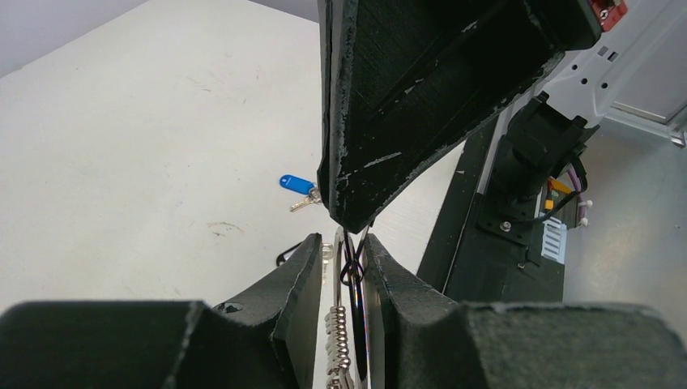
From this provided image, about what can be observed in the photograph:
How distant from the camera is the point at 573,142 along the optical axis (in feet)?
1.196

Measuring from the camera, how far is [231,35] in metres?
0.665

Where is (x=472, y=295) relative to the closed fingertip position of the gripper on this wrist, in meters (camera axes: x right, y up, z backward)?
(0.147, -0.096, -0.259)

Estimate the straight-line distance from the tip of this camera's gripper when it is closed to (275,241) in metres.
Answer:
0.287

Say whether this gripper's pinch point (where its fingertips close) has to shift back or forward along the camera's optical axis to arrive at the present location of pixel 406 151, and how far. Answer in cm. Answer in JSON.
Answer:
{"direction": "back", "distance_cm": 3.9}

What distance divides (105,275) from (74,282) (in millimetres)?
30

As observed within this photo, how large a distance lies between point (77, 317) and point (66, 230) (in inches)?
18.82

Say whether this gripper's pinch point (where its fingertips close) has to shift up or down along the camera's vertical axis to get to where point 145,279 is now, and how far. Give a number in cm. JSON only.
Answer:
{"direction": "down", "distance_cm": 7.0}

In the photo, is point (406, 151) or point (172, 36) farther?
point (172, 36)

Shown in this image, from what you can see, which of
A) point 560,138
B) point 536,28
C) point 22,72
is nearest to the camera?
point 536,28

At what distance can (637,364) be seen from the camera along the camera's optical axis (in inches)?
1.19

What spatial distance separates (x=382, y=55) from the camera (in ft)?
0.321

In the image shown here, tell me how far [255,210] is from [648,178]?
1.976 feet

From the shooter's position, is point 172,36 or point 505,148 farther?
point 172,36

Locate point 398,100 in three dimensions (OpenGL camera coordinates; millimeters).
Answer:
(15, 29, -104)

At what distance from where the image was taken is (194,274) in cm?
38.7

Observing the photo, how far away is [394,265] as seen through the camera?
10.7cm

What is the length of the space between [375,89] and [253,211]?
1.207 ft

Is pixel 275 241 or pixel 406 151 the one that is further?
pixel 275 241

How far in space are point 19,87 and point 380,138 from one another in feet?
2.252

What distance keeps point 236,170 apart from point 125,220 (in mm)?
145

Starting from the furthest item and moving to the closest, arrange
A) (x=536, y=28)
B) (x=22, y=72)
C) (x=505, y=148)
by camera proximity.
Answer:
(x=22, y=72), (x=505, y=148), (x=536, y=28)

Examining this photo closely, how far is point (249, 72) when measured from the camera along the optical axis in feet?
1.982

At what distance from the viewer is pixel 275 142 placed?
1.689 ft

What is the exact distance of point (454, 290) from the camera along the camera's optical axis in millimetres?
410

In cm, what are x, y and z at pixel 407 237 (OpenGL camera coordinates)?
(7.5, -5.1, -44.2)

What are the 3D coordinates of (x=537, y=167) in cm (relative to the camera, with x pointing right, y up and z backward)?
(23.1, 3.7, -42.5)
